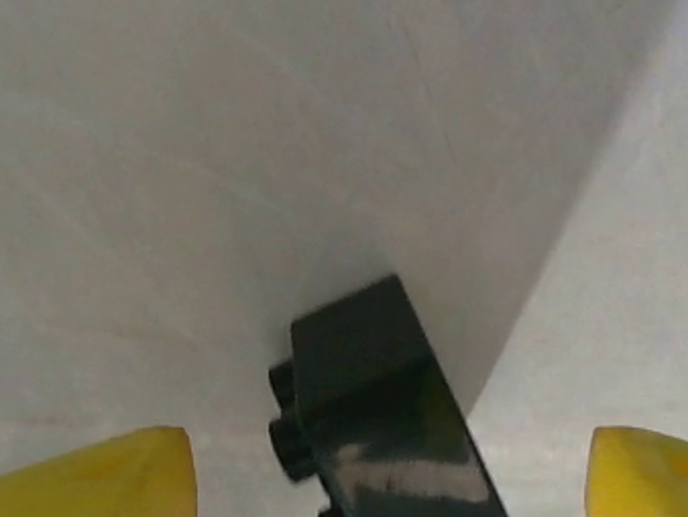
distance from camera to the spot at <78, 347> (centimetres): 12.9
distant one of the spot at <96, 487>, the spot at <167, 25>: spot at <167, 25>
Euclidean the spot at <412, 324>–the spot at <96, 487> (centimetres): 4.9
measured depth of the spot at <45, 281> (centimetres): 12.6
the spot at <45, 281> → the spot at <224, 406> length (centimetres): 3.5
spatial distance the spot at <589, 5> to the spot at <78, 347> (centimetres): 9.6
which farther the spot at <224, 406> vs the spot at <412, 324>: spot at <224, 406>
